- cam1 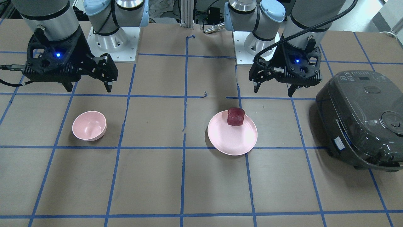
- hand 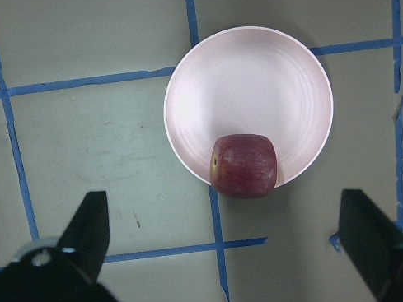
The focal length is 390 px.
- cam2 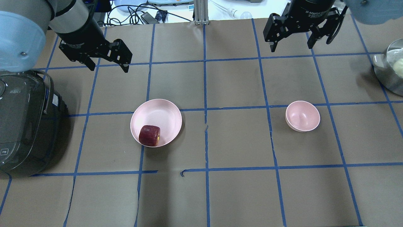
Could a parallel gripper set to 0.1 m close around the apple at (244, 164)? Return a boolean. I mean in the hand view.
true
